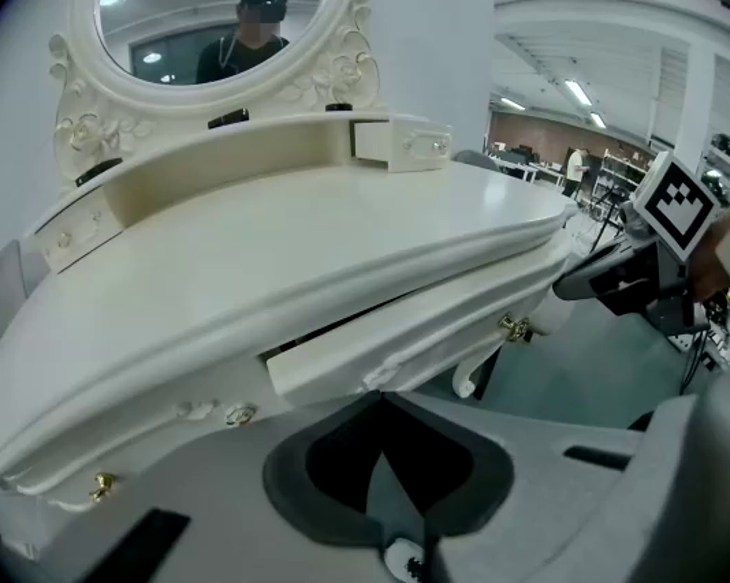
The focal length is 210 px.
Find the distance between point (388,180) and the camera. 22.6 centimeters or so.
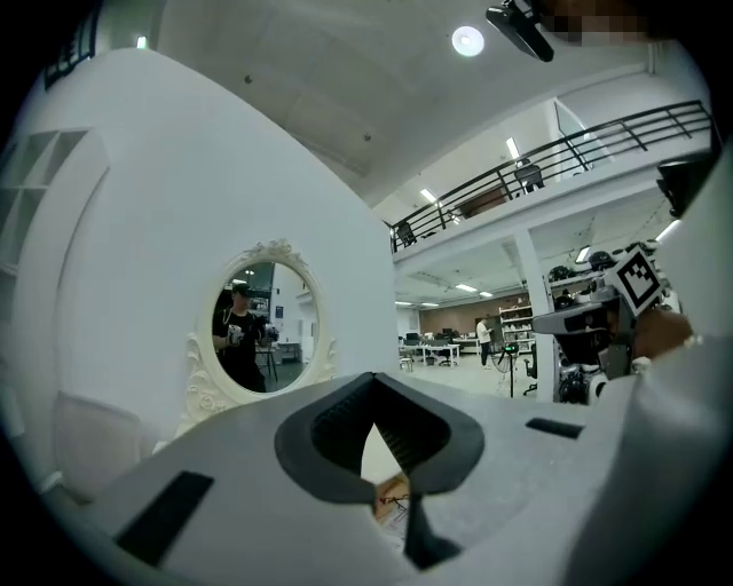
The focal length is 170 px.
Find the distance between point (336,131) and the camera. 330.4 centimeters or so.
